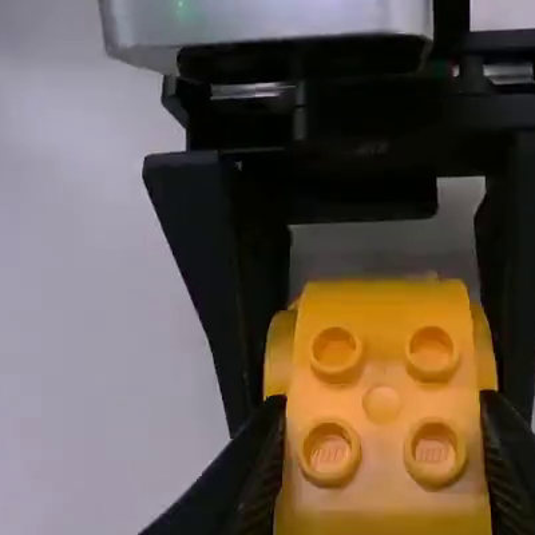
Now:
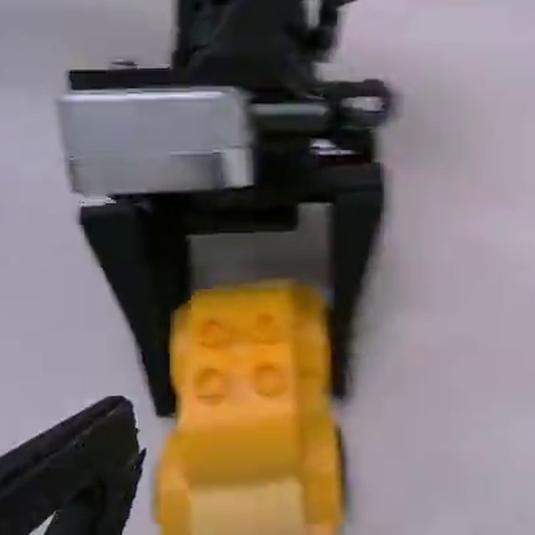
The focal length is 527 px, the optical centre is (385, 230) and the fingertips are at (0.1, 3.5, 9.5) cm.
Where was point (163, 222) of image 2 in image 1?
[259, 191]
